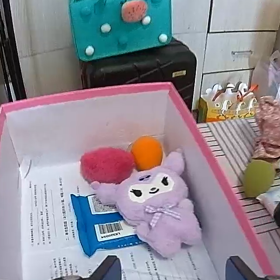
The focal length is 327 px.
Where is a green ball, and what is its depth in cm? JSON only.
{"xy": [258, 177], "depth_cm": 39.5}
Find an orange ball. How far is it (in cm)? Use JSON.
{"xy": [147, 151], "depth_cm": 40.5}
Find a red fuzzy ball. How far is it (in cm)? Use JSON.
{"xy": [105, 164], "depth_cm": 37.8}
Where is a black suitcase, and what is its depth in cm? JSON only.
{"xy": [137, 64], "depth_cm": 91.2}
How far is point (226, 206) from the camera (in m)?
0.275
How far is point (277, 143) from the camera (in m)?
0.410
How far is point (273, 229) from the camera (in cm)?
37.9
